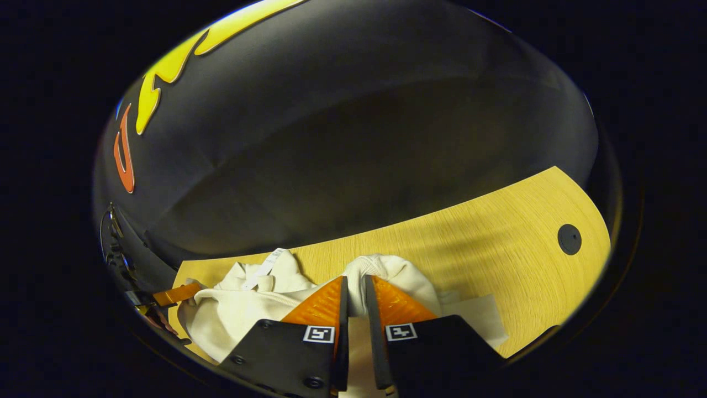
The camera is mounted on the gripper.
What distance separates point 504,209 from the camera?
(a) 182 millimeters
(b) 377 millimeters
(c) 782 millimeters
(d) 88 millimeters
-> a
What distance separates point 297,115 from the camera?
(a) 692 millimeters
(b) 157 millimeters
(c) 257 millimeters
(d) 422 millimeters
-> b
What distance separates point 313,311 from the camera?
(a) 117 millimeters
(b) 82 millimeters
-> b
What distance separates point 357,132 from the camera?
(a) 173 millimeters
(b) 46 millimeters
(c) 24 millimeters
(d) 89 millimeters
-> a
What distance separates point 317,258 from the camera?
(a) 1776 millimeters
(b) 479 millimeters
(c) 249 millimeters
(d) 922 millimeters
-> c
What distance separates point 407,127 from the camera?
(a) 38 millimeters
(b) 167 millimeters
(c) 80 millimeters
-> b
